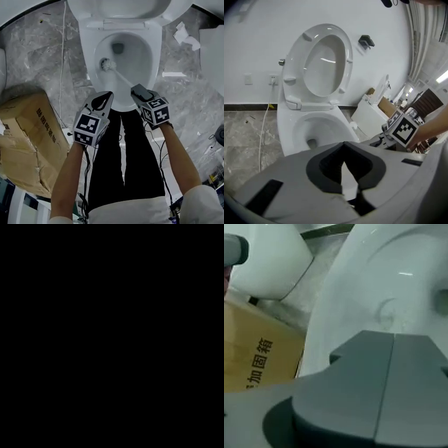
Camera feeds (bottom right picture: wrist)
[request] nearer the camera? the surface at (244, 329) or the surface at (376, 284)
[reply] The surface at (376, 284).
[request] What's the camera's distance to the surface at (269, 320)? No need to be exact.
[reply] ~76 cm.
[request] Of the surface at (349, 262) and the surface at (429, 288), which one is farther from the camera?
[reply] The surface at (429, 288).
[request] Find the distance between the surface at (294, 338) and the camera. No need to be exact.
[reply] ~85 cm.
